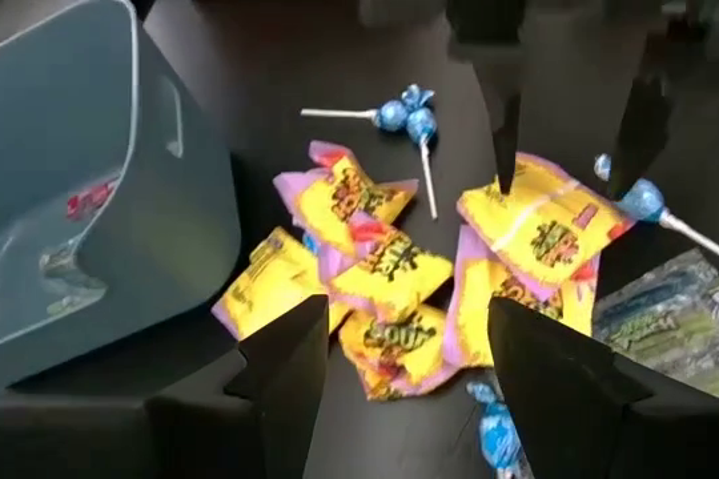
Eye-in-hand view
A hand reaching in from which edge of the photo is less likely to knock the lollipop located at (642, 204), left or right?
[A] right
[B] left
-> [B]
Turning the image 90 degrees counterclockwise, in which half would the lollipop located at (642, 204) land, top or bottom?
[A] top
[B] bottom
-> [A]
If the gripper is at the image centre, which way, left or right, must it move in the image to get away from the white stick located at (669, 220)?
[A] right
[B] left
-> [B]
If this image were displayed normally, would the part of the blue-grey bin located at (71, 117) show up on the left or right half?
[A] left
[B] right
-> [A]
